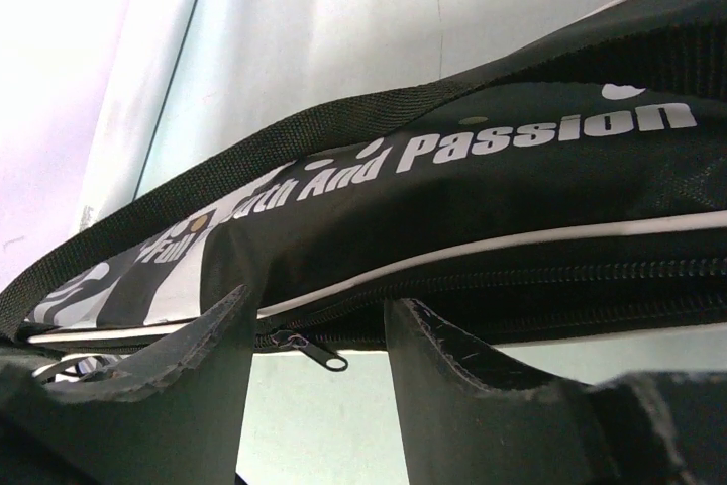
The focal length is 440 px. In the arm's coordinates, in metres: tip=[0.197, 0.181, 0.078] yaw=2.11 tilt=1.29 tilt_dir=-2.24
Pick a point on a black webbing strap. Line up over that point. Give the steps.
Black webbing strap: pixel (668, 55)
Where the gripper would land: (318, 295)
Gap right in the image: about 0.098 m
Gap up in the image: about 0.053 m
Image right, in the arm's axes = (cos(yaw), sin(yaw)) = (cos(2.11), sin(2.11)) = (-0.513, 0.858)
Image up, in the arm's axes = (-sin(yaw), cos(yaw)) = (-0.858, -0.513)
Move = gap right * image right + gap up * image up = 0.098 * (-0.513, 0.858) + 0.053 * (-0.858, -0.513) = (-0.096, 0.057) m
Goal = tip + move = (0.197, 0.181) + (-0.096, 0.057) = (0.101, 0.238) m
Length of the move = sqrt((-0.096)^2 + 0.057^2) = 0.112 m
Lined up to begin with (within 0.02 m)? 0.112 >= 0.02, so no
